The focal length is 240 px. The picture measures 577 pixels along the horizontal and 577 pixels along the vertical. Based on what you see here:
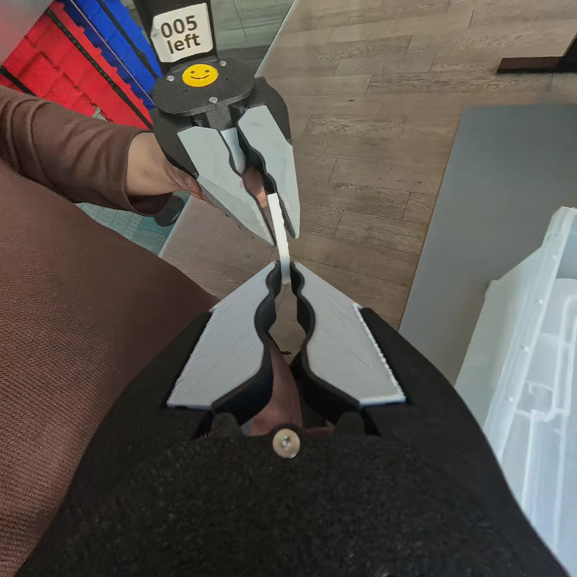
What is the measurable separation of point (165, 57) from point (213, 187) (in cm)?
11.0

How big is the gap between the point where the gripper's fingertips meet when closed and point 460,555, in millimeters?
131

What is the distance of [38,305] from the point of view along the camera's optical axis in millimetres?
130

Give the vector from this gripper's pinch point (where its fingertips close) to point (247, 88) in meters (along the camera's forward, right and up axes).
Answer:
(0.017, -0.029, 0.127)

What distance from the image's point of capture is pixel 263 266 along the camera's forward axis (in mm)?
1361

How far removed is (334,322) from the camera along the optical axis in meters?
0.091

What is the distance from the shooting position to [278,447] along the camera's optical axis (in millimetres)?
51

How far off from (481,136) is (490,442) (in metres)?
0.530

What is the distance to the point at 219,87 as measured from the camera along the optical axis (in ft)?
0.559

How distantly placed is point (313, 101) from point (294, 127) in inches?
9.15

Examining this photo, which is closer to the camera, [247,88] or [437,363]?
[247,88]

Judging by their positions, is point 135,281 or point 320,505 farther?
point 135,281

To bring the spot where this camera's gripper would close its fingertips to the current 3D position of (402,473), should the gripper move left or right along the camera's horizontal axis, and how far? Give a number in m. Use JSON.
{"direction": "right", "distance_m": 0.023}

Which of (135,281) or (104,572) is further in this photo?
(135,281)

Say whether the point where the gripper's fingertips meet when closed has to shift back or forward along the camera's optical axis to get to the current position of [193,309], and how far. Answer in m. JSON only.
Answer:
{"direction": "forward", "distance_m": 0.110}

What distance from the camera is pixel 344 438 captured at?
53mm

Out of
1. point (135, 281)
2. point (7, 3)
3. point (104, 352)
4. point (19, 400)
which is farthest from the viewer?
point (7, 3)

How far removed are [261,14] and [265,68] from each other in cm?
81.6

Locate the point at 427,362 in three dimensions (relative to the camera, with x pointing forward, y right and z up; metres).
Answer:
(0.075, 0.043, -0.023)

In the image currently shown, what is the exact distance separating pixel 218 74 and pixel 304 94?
1.927 metres

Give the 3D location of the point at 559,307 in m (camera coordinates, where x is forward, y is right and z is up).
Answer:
(0.245, 0.275, -0.019)

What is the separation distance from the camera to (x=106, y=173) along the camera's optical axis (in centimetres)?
25.7

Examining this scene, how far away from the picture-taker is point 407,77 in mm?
1457

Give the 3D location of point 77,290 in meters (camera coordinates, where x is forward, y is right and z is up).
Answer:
(0.149, -0.130, -0.001)

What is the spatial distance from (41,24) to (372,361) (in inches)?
76.68

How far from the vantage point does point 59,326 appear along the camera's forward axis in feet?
0.441

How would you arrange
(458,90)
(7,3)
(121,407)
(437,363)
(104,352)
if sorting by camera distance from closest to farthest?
1. (121,407)
2. (104,352)
3. (437,363)
4. (7,3)
5. (458,90)
